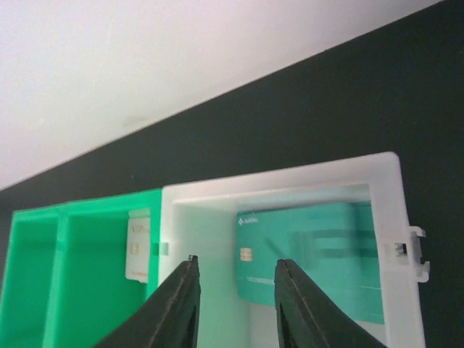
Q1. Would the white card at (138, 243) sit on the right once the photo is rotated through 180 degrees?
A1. Yes

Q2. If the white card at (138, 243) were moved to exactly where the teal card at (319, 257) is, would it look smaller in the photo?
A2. No

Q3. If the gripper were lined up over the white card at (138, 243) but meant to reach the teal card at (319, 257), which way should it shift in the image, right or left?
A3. Right

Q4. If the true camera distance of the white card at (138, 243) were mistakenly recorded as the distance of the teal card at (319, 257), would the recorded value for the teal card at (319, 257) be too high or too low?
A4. Too high

